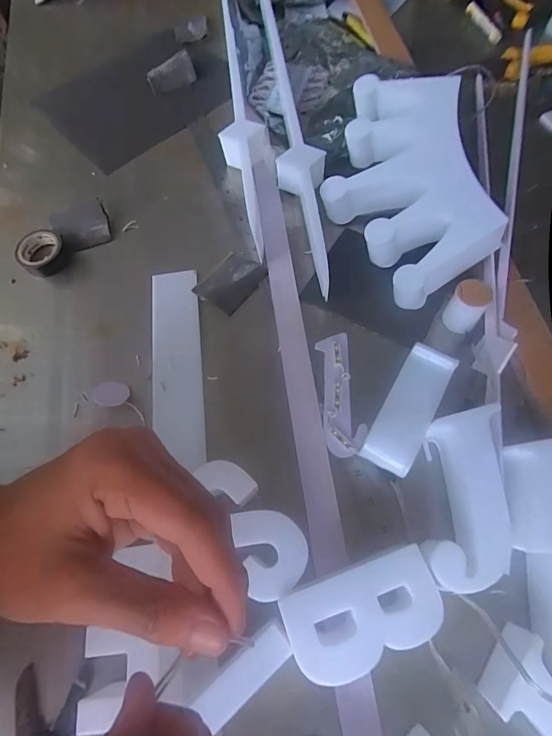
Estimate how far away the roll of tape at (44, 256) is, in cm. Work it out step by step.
Endpoints: (14, 253), (66, 253)
Actual size ≈ 6.2 cm
Size in pixels = 66 − 14 = 52 px
Focal length ≈ 400 px
Distance from the camera = focal length × actual size / size in pixels = 400 × 6.2 / 52 = 47.7 cm
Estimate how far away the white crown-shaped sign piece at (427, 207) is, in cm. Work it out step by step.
Endpoints: (412, 78), (412, 310)
Actual size ≈ 25.4 cm
Size in pixels = 310 − 78 = 232 px
Distance from the camera = focal length × actual size / size in pixels = 400 × 25.4 / 232 = 43.8 cm
